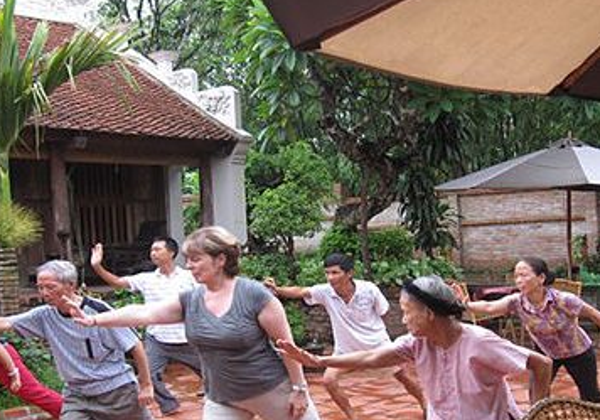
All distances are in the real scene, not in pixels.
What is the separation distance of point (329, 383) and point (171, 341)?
151 cm

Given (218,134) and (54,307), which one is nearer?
(54,307)

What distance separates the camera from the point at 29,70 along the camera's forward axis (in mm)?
8575

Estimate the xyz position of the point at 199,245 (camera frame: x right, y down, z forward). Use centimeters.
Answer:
(-49, 17, 436)

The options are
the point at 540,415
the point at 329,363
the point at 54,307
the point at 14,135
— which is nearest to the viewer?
the point at 540,415

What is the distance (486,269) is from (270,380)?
1614 centimetres

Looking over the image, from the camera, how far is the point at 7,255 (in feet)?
29.2

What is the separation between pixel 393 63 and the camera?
10.1 ft

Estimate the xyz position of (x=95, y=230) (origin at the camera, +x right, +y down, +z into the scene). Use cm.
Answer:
(-379, 38, 1646)

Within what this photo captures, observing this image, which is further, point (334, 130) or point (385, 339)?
point (334, 130)

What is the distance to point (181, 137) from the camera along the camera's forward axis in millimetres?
14541

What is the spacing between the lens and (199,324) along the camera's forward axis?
4330 mm

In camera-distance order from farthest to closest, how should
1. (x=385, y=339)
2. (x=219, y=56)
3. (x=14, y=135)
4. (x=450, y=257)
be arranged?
(x=219, y=56) → (x=450, y=257) → (x=14, y=135) → (x=385, y=339)

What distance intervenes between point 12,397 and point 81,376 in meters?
3.41

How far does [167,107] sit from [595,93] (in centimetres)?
1247

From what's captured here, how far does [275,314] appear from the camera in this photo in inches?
170

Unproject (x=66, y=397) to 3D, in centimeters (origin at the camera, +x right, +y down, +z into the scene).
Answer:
(-142, 113, 534)

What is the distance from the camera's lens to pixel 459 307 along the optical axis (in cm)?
366

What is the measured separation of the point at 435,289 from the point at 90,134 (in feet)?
35.1

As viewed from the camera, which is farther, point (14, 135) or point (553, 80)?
point (14, 135)

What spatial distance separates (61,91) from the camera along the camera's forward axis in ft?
46.7

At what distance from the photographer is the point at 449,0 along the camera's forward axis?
9.22 feet

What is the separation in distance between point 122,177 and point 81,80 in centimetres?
236
